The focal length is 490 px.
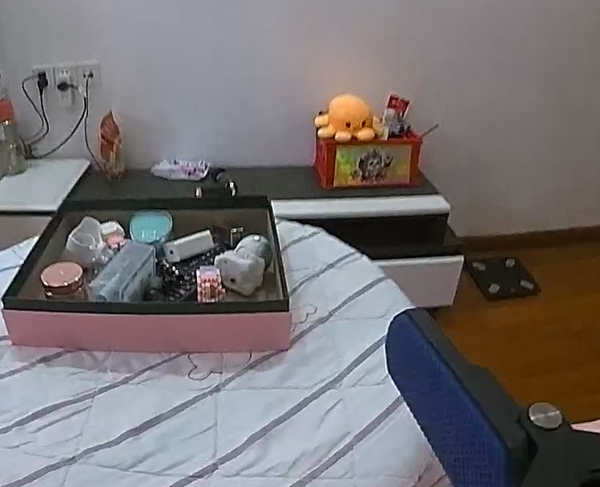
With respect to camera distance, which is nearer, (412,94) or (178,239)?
(178,239)

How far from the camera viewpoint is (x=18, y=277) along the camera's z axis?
455 millimetres

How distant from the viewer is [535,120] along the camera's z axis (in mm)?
1798

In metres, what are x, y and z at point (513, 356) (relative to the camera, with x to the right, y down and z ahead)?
(0.704, 0.375, 1.470)

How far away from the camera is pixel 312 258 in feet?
2.038

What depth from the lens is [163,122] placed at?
1.605 meters

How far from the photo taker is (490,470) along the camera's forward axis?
79mm

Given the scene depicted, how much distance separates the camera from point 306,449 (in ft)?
1.214

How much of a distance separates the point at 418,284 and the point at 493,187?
648 mm

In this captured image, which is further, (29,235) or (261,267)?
(29,235)

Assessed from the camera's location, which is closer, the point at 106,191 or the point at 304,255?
the point at 304,255

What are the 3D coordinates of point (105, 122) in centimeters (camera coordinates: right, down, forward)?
(-62.7, -39.2, 148.2)

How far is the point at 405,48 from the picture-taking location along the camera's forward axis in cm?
160.0

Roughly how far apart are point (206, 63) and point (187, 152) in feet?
1.057

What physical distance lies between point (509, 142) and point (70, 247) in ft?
5.759

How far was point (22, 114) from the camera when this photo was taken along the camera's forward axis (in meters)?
1.508

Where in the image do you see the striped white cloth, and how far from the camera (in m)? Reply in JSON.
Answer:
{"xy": [155, 456], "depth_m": 0.351}

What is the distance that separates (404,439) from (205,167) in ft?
4.527
